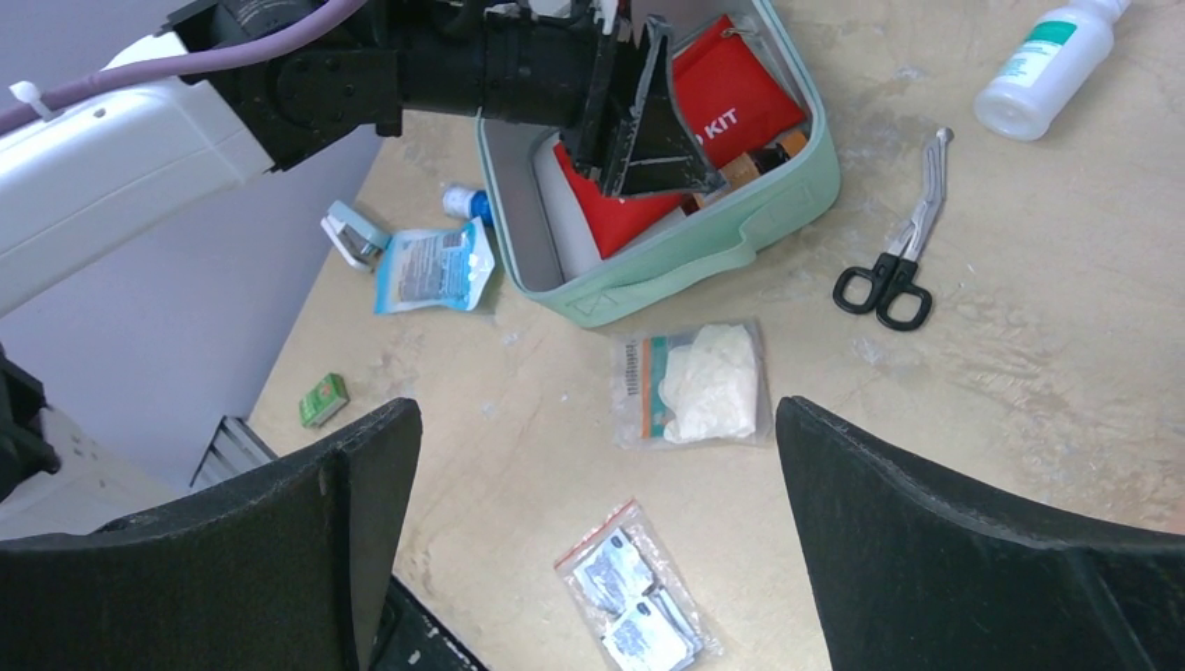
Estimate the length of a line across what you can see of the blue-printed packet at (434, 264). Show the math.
Actual span ≈ 8.2 cm
Edges: (433, 229), (436, 306)
Span in pixels = √((436 − 433)² + (306 − 229)²) = 77 px
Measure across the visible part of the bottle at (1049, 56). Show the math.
Actual span ≈ 4.3 cm
Edges: (1026, 38), (1082, 82)
Span in pixels = √((1082 − 1026)² + (82 − 38)²) = 71 px
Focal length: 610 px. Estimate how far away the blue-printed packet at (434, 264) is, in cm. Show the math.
Depth = focal length × actual span / span in pixels = 610 × 8.2 / 77 = 65.0 cm
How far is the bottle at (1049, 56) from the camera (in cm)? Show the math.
Depth = focal length × actual span / span in pixels = 610 × 4.3 / 71 = 36.9 cm
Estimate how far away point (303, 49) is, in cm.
26.7
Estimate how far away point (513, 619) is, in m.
0.495
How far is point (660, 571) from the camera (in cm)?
44.4
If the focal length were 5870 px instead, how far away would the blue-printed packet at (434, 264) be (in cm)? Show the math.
Depth = focal length × actual span / span in pixels = 5870 × 8.2 / 77 = 625.1 cm
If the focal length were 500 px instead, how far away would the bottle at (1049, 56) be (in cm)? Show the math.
Depth = focal length × actual span / span in pixels = 500 × 4.3 / 71 = 30.3 cm
